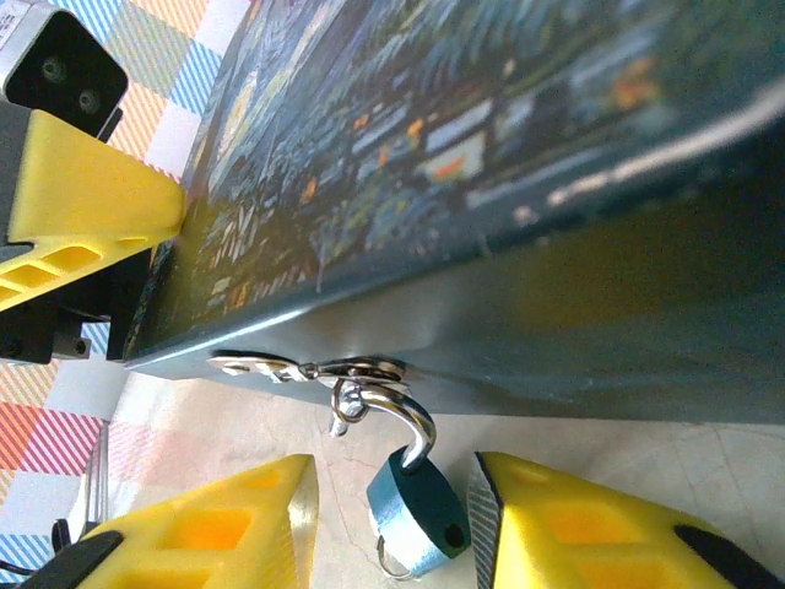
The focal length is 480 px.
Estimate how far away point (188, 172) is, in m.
0.158
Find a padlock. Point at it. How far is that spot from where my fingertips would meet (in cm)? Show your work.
Where the fingertips would meet: at (394, 478), depth ~ 9.3 cm
Padlock: at (418, 514), depth ~ 10.7 cm
Forward = object depth - fingertip depth = 10.7 - 9.3 = 1.4 cm
Right of the fingertips ~ 0.6 cm
Down from the fingertips ~ 1.3 cm
Distance = sqrt(forward**2 + right**2 + down**2) = sqrt(1.4**2 + 0.6**2 + 1.3**2) = 2.0 cm
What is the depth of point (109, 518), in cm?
43.8
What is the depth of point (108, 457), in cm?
53.8
